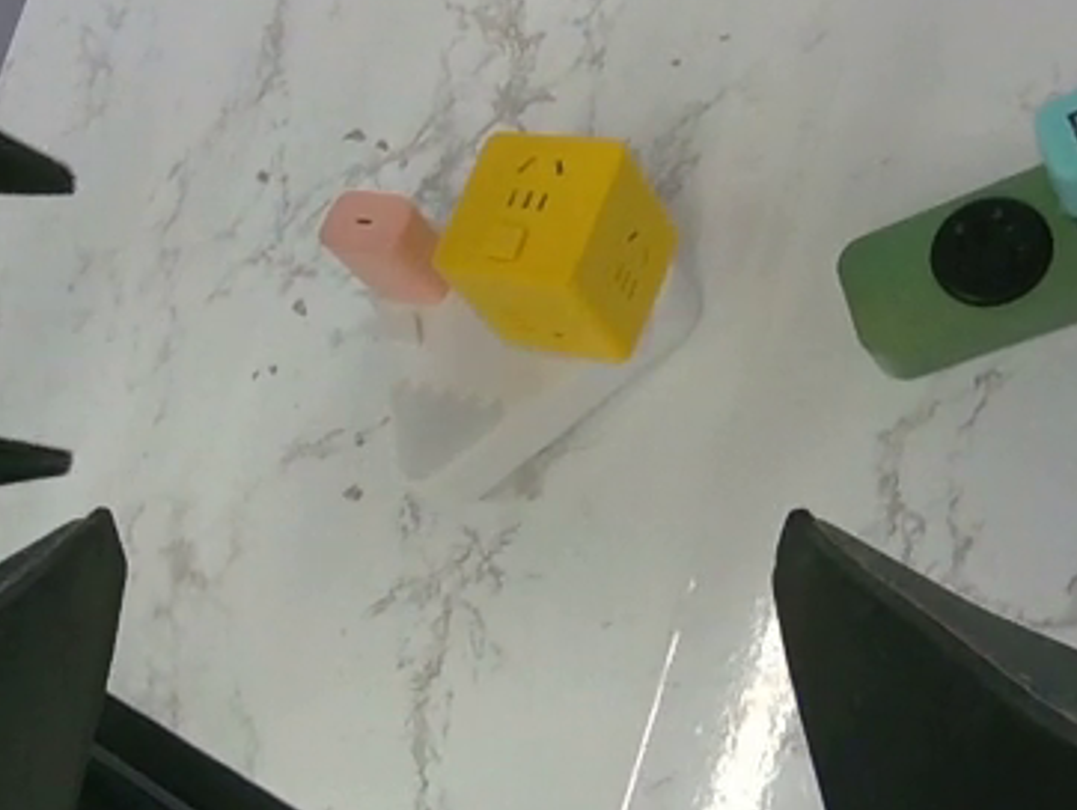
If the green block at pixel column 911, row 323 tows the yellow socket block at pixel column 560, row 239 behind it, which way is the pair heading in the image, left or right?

right

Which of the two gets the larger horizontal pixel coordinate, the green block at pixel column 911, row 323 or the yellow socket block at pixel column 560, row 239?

the green block

